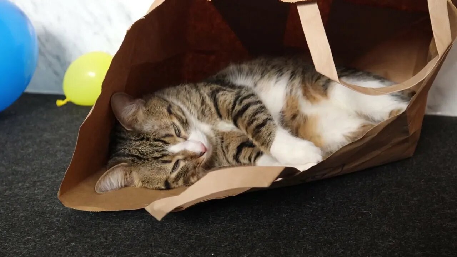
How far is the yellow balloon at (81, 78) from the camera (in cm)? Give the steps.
Opposite edges: (97, 51), (78, 105)
True size ≈ 9.4 cm
Size in pixels = √((97 − 78)² + (105 − 51)²) = 57 px
Focal length ≈ 420 px
Depth = focal length × true size / size in pixels = 420 × 9.4 / 57 = 69.3 cm
